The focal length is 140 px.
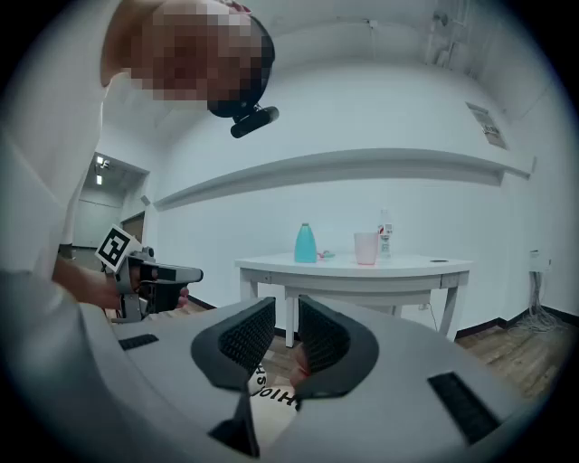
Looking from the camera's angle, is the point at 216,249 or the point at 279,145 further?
the point at 216,249

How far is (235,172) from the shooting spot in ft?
3.93

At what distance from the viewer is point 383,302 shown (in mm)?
345

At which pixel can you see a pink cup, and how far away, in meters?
(366, 249), 0.374 meters

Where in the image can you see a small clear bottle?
(386, 233)

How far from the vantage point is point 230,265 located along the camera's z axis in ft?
4.20

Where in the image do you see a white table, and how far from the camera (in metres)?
(363, 269), 0.324 metres

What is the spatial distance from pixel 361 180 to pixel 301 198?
474 mm

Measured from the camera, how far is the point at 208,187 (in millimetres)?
1532

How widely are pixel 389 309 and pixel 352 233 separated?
587 mm

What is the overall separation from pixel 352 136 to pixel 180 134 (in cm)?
321.1

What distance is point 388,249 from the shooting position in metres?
0.59

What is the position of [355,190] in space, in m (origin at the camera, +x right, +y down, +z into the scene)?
(0.494, -0.290, 0.911)

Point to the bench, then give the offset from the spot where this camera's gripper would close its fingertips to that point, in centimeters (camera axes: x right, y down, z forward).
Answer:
(407, 269), offset (32.3, 4.9, 17.7)

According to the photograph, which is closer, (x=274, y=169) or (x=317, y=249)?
(x=317, y=249)

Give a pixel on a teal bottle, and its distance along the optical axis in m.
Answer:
[306,242], 0.456 m

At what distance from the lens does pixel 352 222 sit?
35.51 inches

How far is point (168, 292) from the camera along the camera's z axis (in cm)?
17.7

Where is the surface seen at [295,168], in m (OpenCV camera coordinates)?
(0.071, -0.529, 1.109)

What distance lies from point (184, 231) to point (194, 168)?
2.939ft

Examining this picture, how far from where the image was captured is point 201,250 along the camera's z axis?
1483 millimetres
